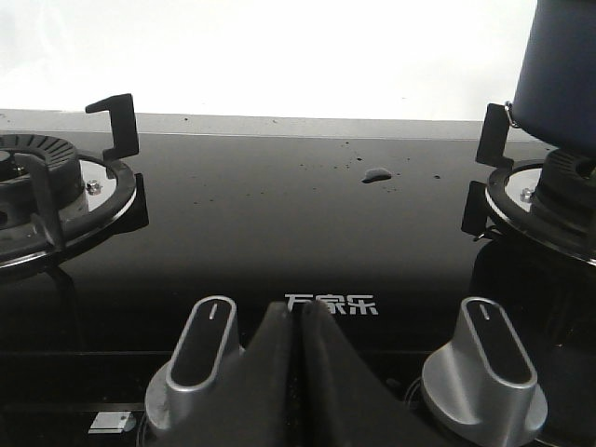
Checking the point at (x=6, y=128) against the point at (x=506, y=302), the farther from the camera turns out to be the point at (x=6, y=128).
The point at (x=421, y=108) has a depth from the camera of 56cm.
Seen from the camera, the point at (x=48, y=335) lies at a depth of 22cm.
In this image, the depth of the point at (x=18, y=423) is roughly 17cm.
The distance from the camera to the point at (x=521, y=426) is 15cm.
The point at (x=510, y=77) lies at roughly 55cm from the camera.
